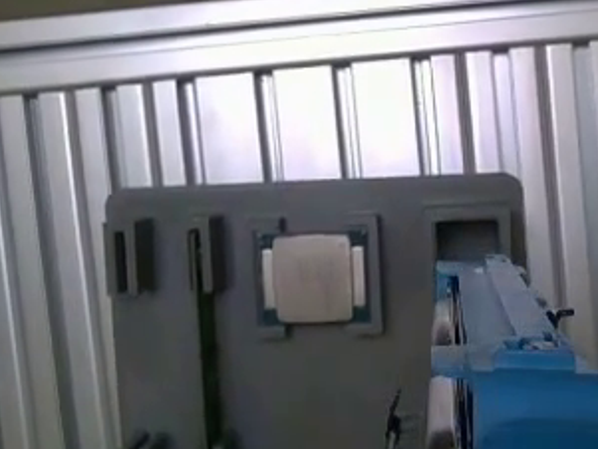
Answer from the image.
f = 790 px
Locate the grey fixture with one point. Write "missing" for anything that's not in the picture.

(175, 376)

